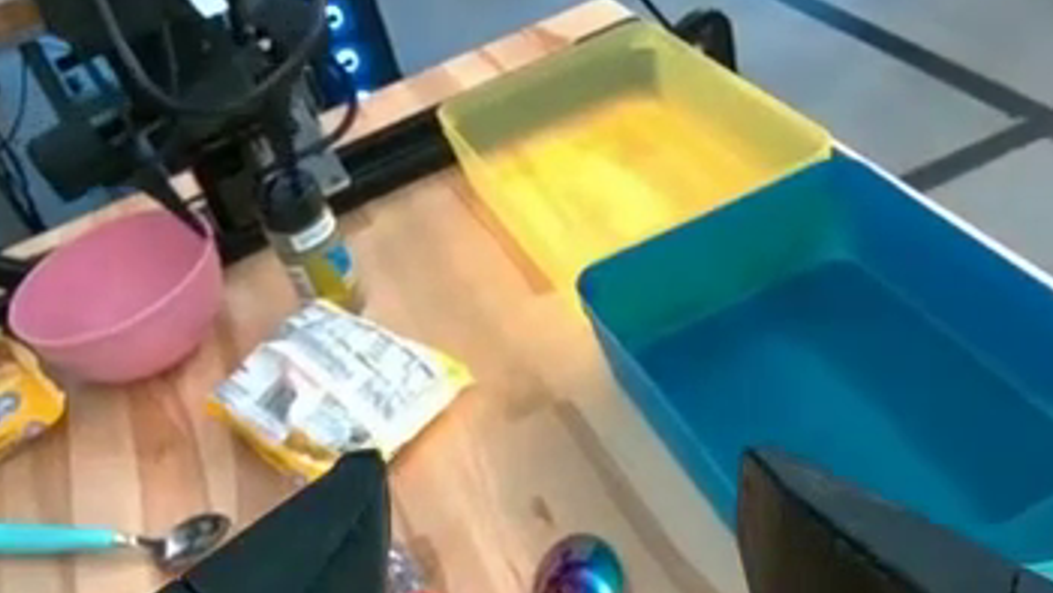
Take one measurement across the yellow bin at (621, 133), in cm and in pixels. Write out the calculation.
Physical span ≈ 20.0 cm
Edges: (488, 205), (737, 78)
Span in the image = √((737 - 488)² + (205 - 78)²) = 280 px
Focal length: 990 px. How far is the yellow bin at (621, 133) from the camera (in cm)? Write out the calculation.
Depth = focal length × physical span / span in the image = 990 × 20.0 / 280 = 70.7 cm
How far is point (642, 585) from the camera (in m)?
0.474
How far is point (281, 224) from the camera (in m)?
0.643
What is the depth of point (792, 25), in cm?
254.2
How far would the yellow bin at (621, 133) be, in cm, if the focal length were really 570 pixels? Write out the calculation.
Depth = focal length × physical span / span in the image = 570 × 20.0 / 280 = 40.7 cm
